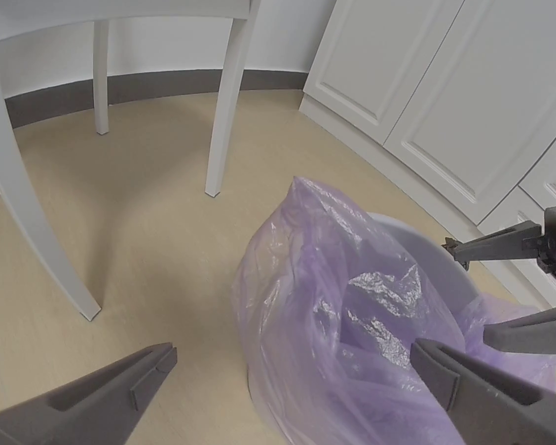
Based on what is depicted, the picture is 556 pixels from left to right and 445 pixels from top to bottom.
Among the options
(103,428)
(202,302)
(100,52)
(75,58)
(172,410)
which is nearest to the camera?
(103,428)

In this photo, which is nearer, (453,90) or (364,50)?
(453,90)

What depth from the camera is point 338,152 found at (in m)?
0.857

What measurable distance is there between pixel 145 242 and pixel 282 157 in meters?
0.458

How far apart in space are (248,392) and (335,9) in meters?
1.082

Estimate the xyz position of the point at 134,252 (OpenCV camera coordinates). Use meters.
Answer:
(-0.245, 0.052, 0.402)

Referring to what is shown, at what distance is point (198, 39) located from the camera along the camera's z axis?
718 millimetres

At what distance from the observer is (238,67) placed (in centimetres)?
35.7

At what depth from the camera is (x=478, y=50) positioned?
0.478 meters

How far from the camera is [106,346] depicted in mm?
293

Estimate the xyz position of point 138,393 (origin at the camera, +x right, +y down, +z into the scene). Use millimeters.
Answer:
(-42, 51, 63)

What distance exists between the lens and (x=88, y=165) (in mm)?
497

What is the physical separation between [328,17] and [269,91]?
1.509ft

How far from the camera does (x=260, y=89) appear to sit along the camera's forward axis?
1.062 meters

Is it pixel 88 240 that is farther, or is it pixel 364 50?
pixel 364 50

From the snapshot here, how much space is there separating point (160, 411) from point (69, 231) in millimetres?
339

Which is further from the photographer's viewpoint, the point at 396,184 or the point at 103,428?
the point at 396,184

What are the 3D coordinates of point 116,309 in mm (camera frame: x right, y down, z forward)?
(-241, 129, 331)

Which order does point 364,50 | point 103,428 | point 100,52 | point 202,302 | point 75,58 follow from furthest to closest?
1. point 364,50
2. point 75,58
3. point 100,52
4. point 202,302
5. point 103,428

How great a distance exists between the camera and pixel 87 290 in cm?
27.4

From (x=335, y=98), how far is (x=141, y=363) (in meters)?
0.966

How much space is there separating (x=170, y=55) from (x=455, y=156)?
94.2cm

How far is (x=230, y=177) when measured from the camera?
0.604 metres
